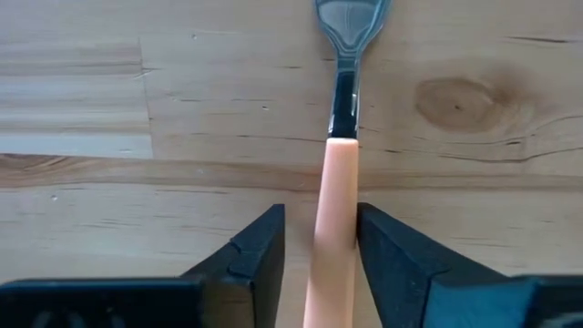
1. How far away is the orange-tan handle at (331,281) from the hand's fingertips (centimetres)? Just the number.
2.3
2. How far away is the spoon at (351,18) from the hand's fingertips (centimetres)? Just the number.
6.6
